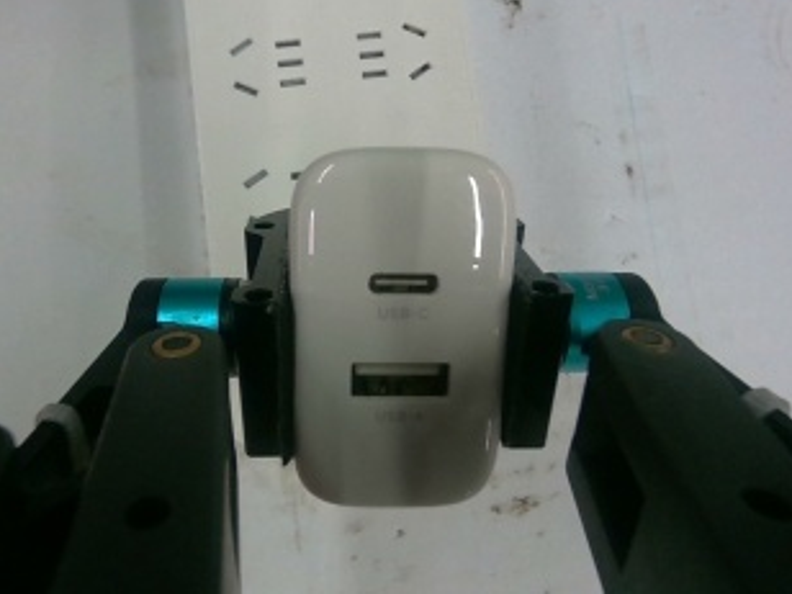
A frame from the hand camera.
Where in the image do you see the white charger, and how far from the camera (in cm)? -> <402, 325>, 9 centimeters
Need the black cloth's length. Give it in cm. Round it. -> This photo doesn't show any black cloth.
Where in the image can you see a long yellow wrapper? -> This photo doesn't show any long yellow wrapper.
